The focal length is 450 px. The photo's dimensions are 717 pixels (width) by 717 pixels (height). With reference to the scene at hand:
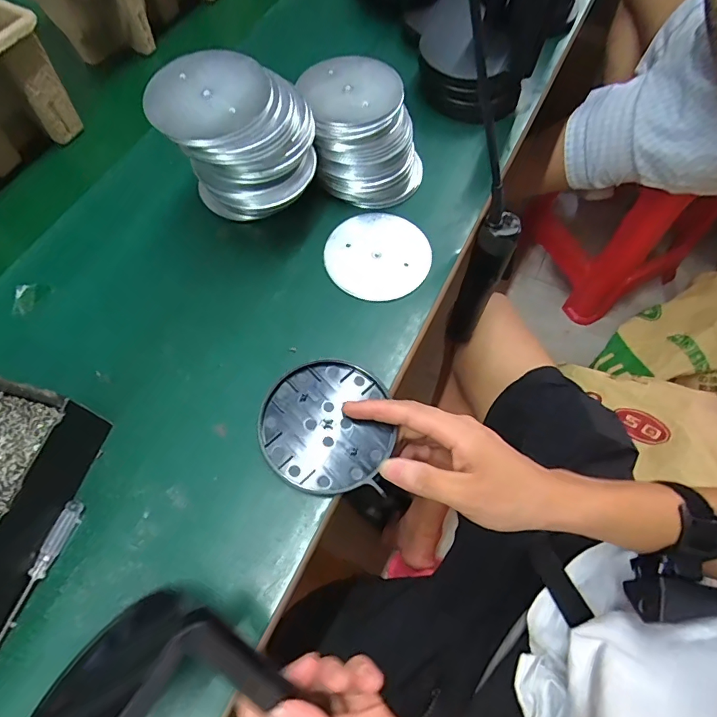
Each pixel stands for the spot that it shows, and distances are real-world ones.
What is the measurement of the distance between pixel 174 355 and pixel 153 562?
0.498ft

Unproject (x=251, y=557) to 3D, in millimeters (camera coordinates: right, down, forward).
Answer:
(-72, 133, 302)

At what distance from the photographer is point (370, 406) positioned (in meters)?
0.33

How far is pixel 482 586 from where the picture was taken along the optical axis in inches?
17.43

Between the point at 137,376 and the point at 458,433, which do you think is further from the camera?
the point at 137,376

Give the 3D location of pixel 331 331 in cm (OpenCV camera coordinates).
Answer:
(-2.2, -2.2, 36.6)

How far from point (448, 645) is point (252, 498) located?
10.30 inches

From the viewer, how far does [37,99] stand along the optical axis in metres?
0.42

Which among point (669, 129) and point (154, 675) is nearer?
point (154, 675)

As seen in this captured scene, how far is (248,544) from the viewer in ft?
1.00

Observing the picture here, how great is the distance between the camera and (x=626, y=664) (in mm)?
303

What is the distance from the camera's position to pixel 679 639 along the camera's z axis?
32.6 cm

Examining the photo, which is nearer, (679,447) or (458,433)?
(458,433)

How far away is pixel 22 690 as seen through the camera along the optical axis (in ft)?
0.87

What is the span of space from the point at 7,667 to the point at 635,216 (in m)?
1.25

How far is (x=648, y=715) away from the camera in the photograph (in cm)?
26.5

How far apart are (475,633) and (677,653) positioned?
0.557 ft

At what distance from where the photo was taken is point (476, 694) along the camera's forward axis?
40.3 centimetres

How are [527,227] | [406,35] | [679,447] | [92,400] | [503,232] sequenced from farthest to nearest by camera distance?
1. [527,227]
2. [679,447]
3. [406,35]
4. [503,232]
5. [92,400]

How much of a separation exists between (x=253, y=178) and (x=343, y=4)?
0.39 m

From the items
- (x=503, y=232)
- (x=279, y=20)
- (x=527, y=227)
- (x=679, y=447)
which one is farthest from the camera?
(x=527, y=227)

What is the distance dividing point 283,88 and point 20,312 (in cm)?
28.2

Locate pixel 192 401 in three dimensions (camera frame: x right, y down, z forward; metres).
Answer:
(-0.127, 0.033, 0.346)
